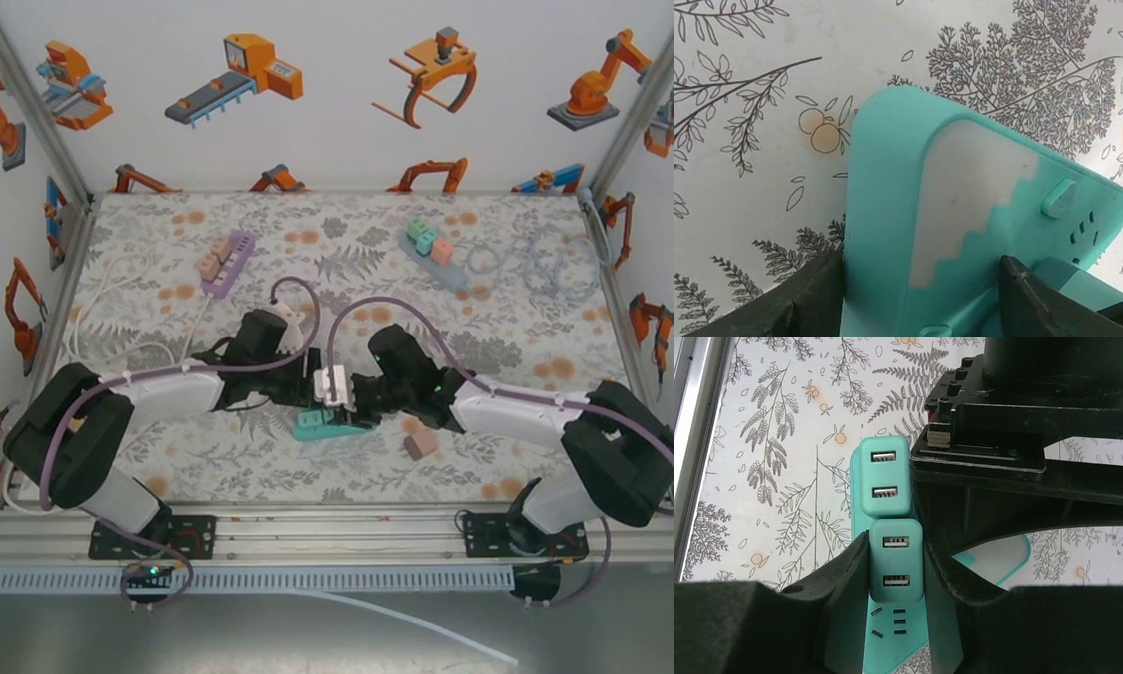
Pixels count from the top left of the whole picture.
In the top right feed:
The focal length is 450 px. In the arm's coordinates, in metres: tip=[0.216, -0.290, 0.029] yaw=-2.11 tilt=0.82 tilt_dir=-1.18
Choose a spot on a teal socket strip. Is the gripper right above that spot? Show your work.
Teal socket strip: pixel (954, 194)
Going straight down, the gripper lands at: (918, 263)
Error right in the picture ≈ -0.003 m
Error up in the picture ≈ 0.028 m
Picture right, in the arm's axes = (cos(yaw), sin(yaw)) = (cos(-2.11), sin(-2.11)) = (-0.513, -0.858)
Picture up, in the arm's axes = (-sin(yaw), cos(yaw)) = (0.858, -0.513)
Move = error right × picture right + error up × picture up = -0.003 × (-0.513, -0.858) + 0.028 × (0.858, -0.513) = (0.026, -0.012) m
New position = tip + move = (0.216, -0.290) + (0.026, -0.012) = (0.242, -0.302) m
Distance to move = √(0.026² + (-0.012)²) = 0.029 m
Lined up (within 0.02 m)? 0.029 ≥ 0.02, so no
